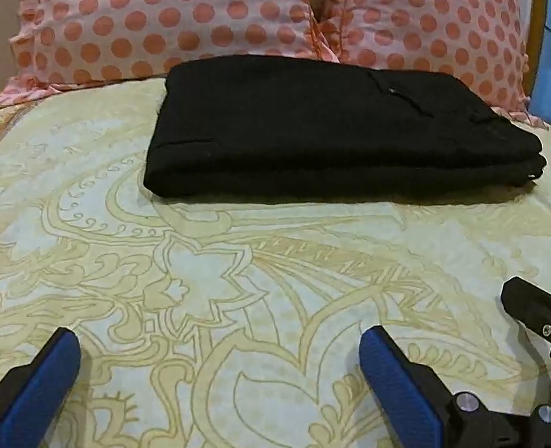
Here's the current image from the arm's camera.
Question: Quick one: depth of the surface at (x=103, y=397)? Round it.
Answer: 0.09 m, roughly.

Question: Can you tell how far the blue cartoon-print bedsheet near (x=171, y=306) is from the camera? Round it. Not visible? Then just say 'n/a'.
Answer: n/a

